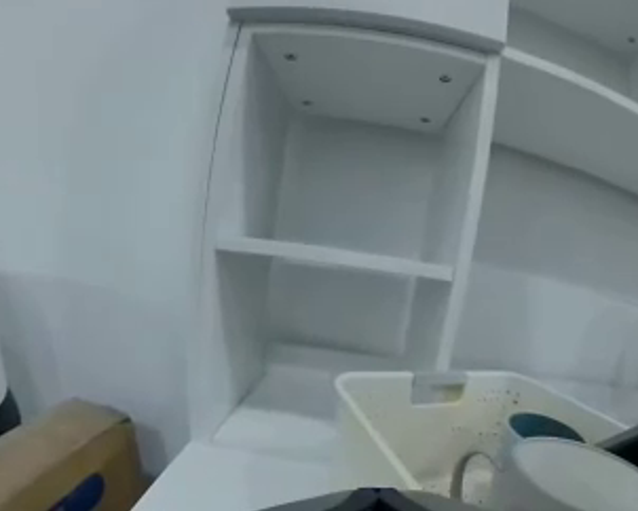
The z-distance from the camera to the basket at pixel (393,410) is 28 cm.
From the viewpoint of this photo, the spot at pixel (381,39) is 32 cm away.
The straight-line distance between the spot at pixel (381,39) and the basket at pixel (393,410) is 39 cm.
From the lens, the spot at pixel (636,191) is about 48 cm away.
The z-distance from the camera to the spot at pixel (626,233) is 50 cm.
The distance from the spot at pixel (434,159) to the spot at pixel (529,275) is 28 cm.
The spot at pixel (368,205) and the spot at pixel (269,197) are 17 cm apart.
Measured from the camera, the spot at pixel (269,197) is 52 cm away.
